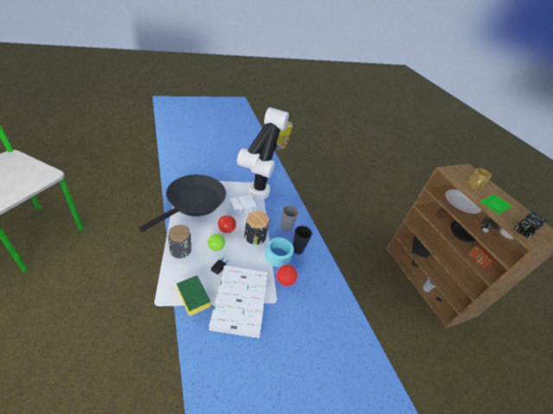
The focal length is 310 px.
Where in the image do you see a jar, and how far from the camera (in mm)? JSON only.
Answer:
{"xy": [180, 241], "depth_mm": 1021}

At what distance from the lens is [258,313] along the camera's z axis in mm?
951

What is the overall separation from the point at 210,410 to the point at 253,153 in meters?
0.879

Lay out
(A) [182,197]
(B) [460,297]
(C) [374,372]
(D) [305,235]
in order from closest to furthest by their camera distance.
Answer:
(C) [374,372], (D) [305,235], (A) [182,197], (B) [460,297]

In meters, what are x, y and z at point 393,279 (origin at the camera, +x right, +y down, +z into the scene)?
(0.815, 0.508, 2.162)

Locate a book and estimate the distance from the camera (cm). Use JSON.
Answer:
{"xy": [239, 302], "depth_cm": 96.8}

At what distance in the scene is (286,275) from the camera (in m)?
1.025

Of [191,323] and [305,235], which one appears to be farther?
[305,235]

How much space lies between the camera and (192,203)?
1.284 metres

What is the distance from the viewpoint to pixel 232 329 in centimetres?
90.3

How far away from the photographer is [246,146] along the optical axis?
166.9 centimetres

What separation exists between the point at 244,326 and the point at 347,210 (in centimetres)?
187.6

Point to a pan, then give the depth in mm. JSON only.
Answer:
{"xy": [191, 197], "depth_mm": 1306}

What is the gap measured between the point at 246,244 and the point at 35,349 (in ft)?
4.056

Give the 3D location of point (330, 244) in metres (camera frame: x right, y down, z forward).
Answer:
(0.402, 0.280, 2.313)

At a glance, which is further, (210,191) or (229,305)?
(210,191)

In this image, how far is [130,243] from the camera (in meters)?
2.041

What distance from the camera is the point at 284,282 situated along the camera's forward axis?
1029 millimetres

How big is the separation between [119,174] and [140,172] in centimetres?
15.6

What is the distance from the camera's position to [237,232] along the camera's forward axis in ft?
3.971
